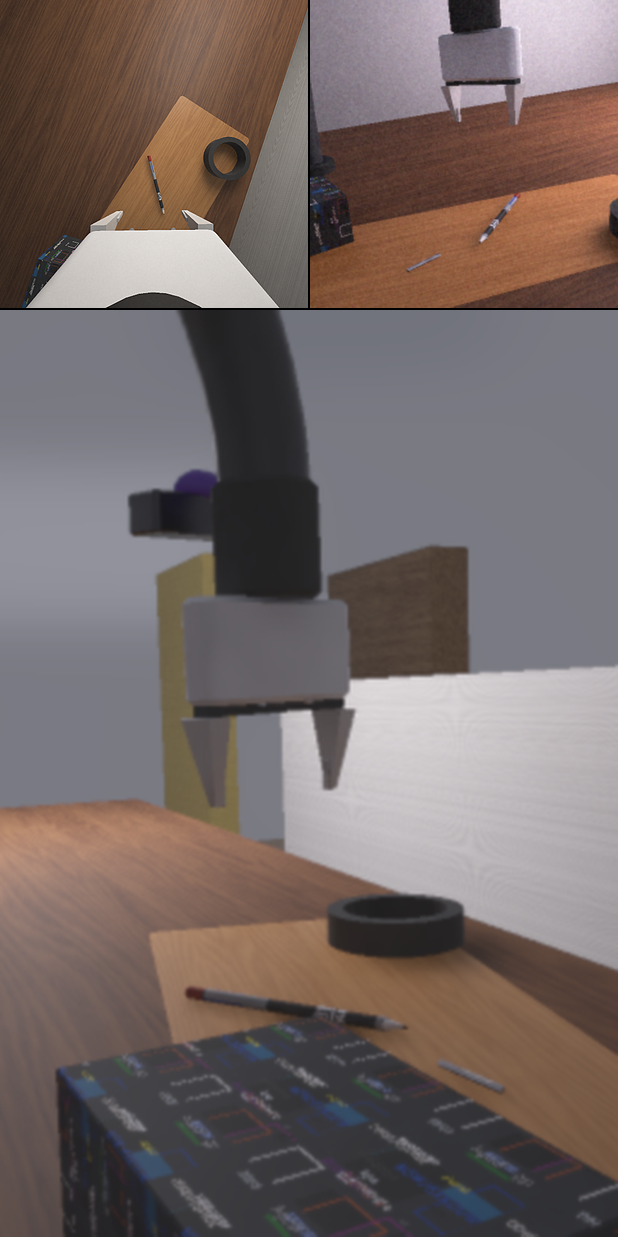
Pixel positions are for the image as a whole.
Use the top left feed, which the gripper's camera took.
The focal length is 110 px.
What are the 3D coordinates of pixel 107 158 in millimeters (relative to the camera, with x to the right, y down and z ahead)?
(-113, 11, 264)

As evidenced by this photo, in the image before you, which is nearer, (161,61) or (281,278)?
(161,61)

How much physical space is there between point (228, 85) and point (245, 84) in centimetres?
4.3

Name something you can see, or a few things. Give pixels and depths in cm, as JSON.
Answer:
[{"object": "pen", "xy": [155, 183], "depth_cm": 25.8}]

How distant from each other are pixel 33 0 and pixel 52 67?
0.596 feet

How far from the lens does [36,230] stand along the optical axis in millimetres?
250

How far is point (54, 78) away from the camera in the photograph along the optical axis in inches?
10.57

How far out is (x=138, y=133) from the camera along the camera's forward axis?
0.885 ft

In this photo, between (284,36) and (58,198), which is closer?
(58,198)

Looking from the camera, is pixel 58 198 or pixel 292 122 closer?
pixel 58 198

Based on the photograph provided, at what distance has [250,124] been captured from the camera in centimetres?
28.2

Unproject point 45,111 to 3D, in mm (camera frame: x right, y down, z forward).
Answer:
(-261, -101, 264)

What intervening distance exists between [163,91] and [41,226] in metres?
0.43

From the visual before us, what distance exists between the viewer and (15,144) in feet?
0.84

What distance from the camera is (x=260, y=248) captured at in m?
0.44

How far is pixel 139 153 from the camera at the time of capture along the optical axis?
26.8 cm

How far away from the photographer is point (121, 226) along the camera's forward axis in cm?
25.7

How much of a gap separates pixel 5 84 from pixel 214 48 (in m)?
0.53
